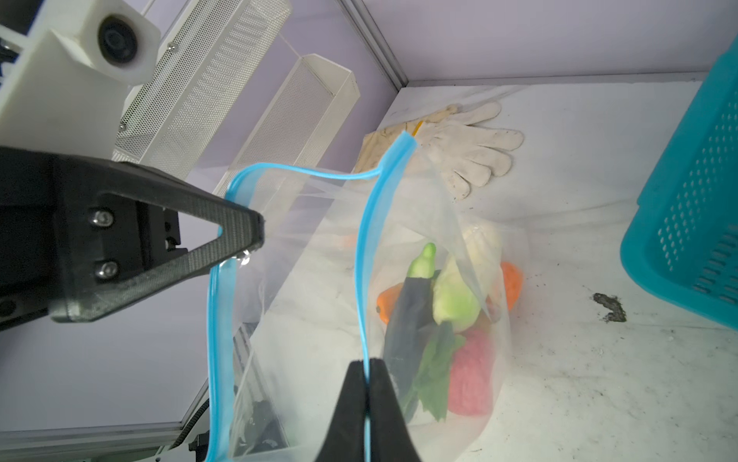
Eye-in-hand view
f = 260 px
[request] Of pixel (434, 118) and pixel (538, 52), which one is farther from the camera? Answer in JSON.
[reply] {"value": "pixel (434, 118)"}
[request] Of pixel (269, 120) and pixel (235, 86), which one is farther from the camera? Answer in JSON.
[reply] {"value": "pixel (269, 120)"}
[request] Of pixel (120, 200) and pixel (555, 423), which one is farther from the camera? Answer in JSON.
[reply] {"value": "pixel (555, 423)"}
